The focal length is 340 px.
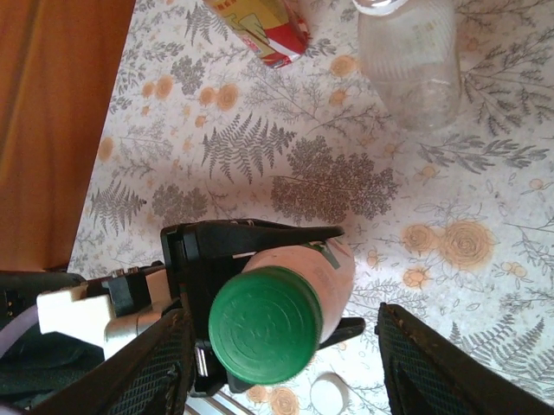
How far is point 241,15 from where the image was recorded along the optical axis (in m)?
0.35

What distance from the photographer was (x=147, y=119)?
57.8 cm

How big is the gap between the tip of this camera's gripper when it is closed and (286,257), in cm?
5.4

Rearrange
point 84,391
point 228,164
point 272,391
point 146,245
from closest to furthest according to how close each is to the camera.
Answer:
point 84,391 → point 272,391 → point 228,164 → point 146,245

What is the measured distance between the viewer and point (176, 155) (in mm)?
530

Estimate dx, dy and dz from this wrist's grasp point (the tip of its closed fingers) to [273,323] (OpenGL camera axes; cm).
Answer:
(-0.4, -0.7, -2.0)

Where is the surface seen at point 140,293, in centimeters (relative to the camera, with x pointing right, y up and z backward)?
(-5.9, -3.6, -14.5)

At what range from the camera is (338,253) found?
7.42 inches

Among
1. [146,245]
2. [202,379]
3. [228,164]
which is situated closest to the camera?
[202,379]

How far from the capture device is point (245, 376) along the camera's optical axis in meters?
0.12

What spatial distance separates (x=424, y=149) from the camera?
342 millimetres

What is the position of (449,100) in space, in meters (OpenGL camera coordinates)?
(0.147, 0.094, -0.287)

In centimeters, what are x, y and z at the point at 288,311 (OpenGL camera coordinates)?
(0.4, -3.4, -11.5)

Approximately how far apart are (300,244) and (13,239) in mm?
677

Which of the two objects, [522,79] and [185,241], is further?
[522,79]

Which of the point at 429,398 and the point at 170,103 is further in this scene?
the point at 170,103

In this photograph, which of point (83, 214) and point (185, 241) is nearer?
point (185, 241)

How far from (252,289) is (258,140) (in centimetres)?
35.5

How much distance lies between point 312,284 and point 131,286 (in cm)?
7.7

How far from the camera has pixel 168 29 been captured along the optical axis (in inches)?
22.81

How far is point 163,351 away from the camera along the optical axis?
0.07m

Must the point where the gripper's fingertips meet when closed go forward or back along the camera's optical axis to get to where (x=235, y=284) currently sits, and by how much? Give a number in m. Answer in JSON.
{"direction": "forward", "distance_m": 0.024}

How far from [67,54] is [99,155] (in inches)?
7.80

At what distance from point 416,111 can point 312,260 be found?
8.42 inches

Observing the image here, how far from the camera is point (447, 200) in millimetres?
325

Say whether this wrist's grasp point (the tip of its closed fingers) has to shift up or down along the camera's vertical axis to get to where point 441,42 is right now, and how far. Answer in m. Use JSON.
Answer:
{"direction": "up", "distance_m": 0.140}

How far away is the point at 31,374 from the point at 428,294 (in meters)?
0.31
